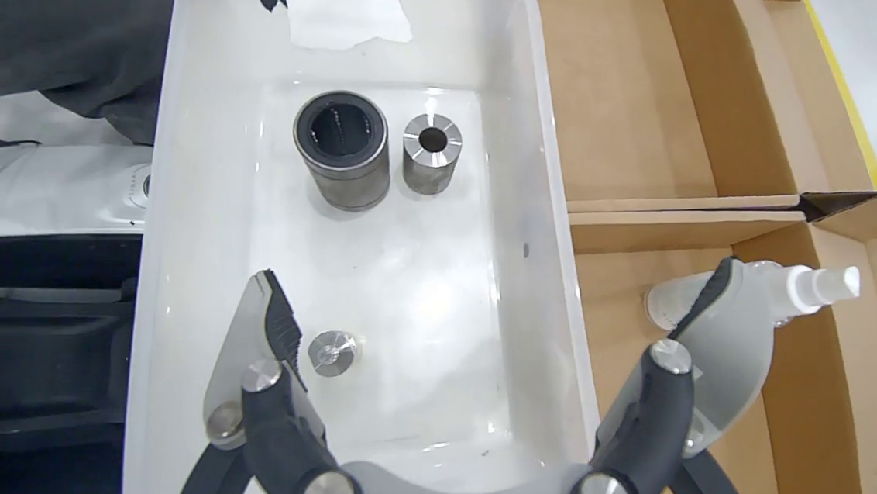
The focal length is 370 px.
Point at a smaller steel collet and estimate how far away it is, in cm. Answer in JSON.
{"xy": [430, 150], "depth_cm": 25.1}
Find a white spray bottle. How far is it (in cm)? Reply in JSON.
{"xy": [806, 285], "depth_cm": 18.1}
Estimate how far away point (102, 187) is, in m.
0.440
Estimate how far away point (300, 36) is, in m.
0.242
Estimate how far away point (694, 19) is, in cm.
34.7
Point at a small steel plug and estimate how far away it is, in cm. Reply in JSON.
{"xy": [335, 350], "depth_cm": 20.4}
